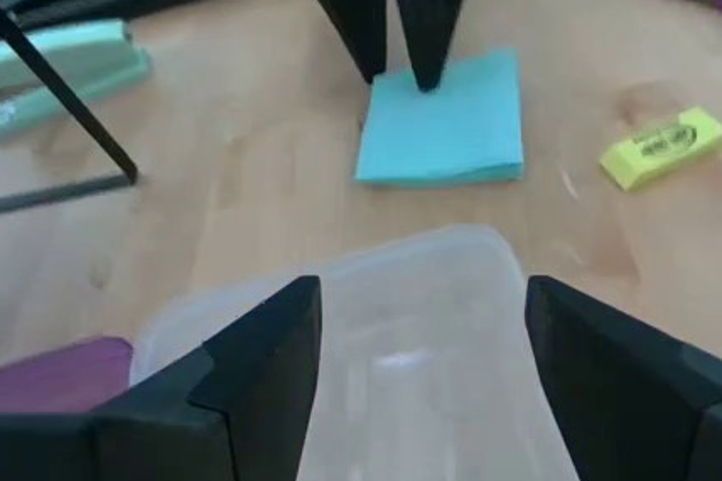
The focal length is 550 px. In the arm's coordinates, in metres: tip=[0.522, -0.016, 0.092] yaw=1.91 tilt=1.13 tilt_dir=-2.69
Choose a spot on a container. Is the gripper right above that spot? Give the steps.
Container: at (434, 432)
Where the gripper would land: (479, 460)
Error right in the image: about -0.013 m
Error up in the image: about 0.010 m
Image right, in the arm's axes = (cos(yaw), sin(yaw)) = (cos(1.91), sin(1.91)) = (-0.333, 0.943)
Image up, in the arm's axes = (-sin(yaw), cos(yaw)) = (-0.943, -0.333)
Move = error right * image right + error up * image up = -0.013 * (-0.333, 0.943) + 0.010 * (-0.943, -0.333) = (-0.005, -0.016) m
Target = tip + move = (0.522, -0.016) + (-0.005, -0.016) = (0.517, -0.032) m
Length of the move = sqrt((-0.005)^2 + (-0.016)^2) = 0.017 m
Lined up (within 0.02 m)? 0.017 < 0.02, so yes
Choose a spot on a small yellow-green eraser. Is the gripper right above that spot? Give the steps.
Small yellow-green eraser: at (663, 145)
Where the gripper would land: (479, 460)
Error right in the image: about 0.093 m
Error up in the image: about 0.113 m
Image right, in the arm's axes = (cos(yaw), sin(yaw)) = (cos(1.91), sin(1.91)) = (-0.333, 0.943)
Image up, in the arm's axes = (-sin(yaw), cos(yaw)) = (-0.943, -0.333)
Move = error right * image right + error up * image up = 0.093 * (-0.333, 0.943) + 0.113 * (-0.943, -0.333) = (-0.138, 0.050) m
Target = tip + move = (0.522, -0.016) + (-0.138, 0.050) = (0.384, 0.034) m
Length of the move = sqrt((-0.138)^2 + 0.050^2) = 0.147 m
Lined up (within 0.02 m)? 0.147 >= 0.02, so no
